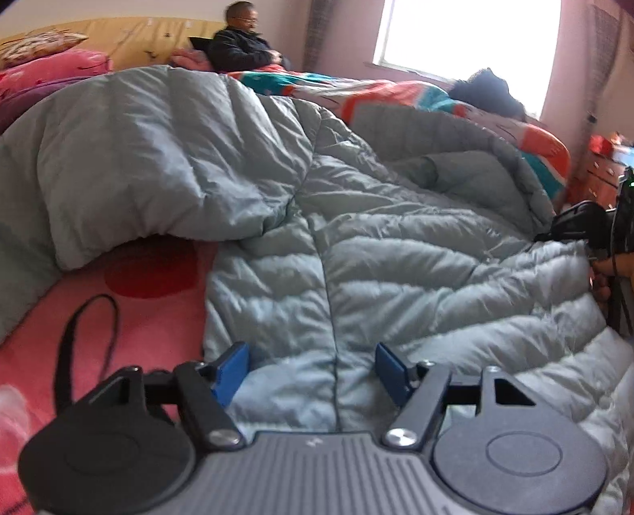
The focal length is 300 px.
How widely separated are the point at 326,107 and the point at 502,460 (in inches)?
41.60

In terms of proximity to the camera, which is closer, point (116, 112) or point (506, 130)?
point (116, 112)

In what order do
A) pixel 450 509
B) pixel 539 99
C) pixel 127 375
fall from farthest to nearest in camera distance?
1. pixel 539 99
2. pixel 127 375
3. pixel 450 509

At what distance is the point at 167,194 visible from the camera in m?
0.166

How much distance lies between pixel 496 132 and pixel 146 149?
0.958 metres

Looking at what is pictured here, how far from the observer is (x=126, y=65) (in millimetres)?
1143

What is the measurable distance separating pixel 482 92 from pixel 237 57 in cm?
114.6

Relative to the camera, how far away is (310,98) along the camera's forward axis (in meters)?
0.963

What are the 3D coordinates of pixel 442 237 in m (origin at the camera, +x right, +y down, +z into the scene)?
(0.103, -0.018, 0.235)

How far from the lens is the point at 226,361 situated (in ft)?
0.358

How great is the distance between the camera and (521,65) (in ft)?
4.951

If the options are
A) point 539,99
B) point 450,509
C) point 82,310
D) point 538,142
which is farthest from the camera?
point 539,99

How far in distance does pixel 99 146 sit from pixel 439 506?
240 mm

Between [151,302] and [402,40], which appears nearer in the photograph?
[151,302]

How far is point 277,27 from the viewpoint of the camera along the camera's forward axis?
1.938 meters

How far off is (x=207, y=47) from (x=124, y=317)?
5.866 feet

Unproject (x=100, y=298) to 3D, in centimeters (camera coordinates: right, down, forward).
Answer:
(-14.6, 2.4, 16.4)

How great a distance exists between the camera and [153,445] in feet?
0.160

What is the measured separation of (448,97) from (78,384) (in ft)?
4.140

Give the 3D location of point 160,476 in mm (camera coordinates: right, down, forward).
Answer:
(-30, 41, 40)

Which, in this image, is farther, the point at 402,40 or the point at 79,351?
the point at 402,40

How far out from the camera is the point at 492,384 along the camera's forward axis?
75 mm

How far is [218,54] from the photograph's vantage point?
1.269 metres
